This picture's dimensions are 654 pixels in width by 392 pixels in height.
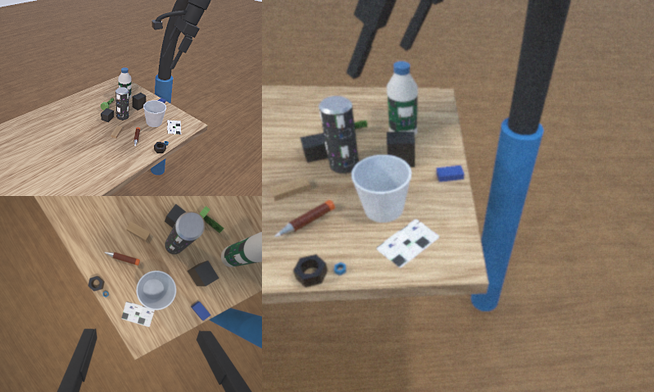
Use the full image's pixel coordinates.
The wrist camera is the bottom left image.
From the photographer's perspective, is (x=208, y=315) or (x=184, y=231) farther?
(x=208, y=315)

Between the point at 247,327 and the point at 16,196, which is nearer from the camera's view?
the point at 247,327

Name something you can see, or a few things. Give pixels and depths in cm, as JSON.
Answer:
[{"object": "can", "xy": [184, 232], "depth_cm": 26.4}, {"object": "block", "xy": [203, 274], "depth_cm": 34.1}, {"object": "nut", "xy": [104, 295], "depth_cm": 41.4}, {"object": "cup", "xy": [156, 290], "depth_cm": 40.4}, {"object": "marker", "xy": [124, 258], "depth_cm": 39.1}, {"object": "card", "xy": [137, 314], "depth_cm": 41.6}]

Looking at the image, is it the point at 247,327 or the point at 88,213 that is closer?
the point at 88,213

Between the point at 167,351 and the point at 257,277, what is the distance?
84.5 cm

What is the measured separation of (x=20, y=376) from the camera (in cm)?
118.6

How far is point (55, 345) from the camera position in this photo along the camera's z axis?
1.143 m

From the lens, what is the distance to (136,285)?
411 mm

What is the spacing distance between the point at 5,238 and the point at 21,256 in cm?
18.5

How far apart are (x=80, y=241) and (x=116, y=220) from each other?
12.0 centimetres

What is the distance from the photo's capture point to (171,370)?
1.087 m

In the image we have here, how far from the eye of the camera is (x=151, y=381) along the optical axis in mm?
1105

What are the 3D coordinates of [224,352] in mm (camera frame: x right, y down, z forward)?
(70, 44, 107)

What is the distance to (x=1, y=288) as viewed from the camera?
1.143 metres

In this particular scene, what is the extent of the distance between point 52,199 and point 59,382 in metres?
1.298

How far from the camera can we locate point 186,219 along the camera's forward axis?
262 mm

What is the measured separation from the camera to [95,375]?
1136mm

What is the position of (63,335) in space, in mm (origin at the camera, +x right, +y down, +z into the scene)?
(-537, 329, 1132)
